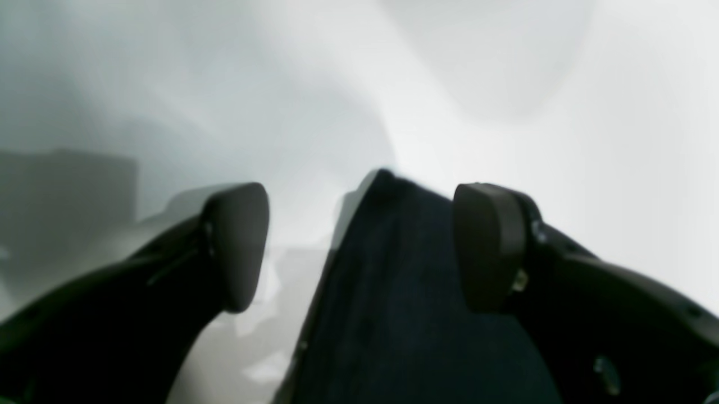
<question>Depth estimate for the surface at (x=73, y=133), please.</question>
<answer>0.114 metres</answer>
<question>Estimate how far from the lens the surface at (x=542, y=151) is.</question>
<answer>0.175 metres</answer>
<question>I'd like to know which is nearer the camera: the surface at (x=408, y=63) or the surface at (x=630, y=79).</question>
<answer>the surface at (x=408, y=63)</answer>
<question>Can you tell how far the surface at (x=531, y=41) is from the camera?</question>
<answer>0.169 metres</answer>
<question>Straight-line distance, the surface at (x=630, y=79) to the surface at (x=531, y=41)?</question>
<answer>0.081 metres</answer>
